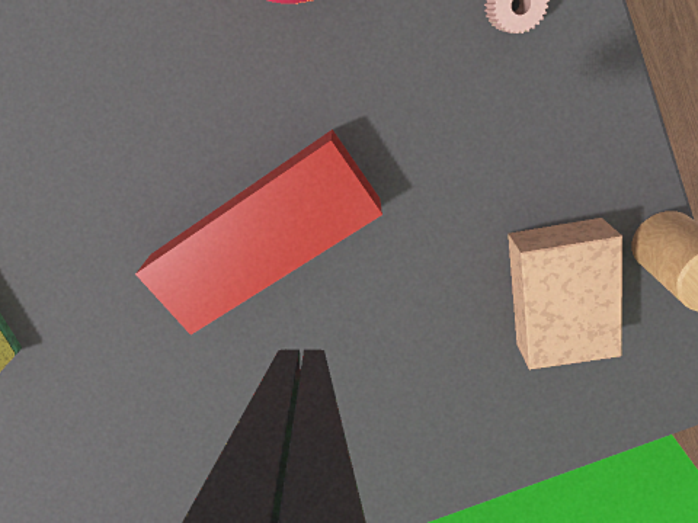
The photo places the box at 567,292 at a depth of 0.273 m.
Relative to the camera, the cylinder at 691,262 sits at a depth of 0.245 m.
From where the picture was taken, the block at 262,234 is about 0.263 m away.
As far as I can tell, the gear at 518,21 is 0.233 m from the camera.
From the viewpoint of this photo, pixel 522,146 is 0.270 m away.
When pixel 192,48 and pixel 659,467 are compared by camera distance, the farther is pixel 659,467.
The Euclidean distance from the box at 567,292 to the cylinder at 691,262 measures 0.051 m.
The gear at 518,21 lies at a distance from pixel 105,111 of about 0.181 m.
